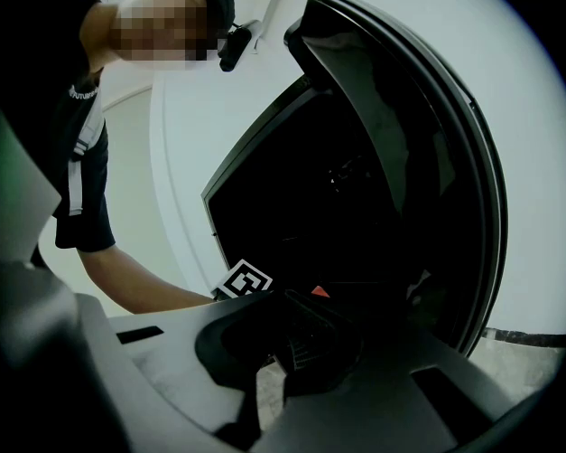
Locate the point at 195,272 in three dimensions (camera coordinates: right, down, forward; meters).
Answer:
(-0.464, 0.245, 0.630)

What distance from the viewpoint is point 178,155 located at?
614mm

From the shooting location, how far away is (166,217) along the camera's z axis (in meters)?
0.586

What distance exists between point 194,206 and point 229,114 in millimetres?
529

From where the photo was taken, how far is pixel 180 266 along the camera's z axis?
1.979 ft

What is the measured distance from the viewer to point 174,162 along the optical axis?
606 mm

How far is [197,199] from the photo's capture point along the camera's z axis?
654 mm

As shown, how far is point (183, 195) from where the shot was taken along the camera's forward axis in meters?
0.627

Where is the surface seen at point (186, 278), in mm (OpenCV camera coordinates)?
(-514, 275, 612)

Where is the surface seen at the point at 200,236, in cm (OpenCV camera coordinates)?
(-43.3, 5.3, 65.4)

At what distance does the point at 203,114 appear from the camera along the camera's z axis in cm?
64.5

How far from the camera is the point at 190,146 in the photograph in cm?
63.9

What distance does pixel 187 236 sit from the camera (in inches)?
24.66
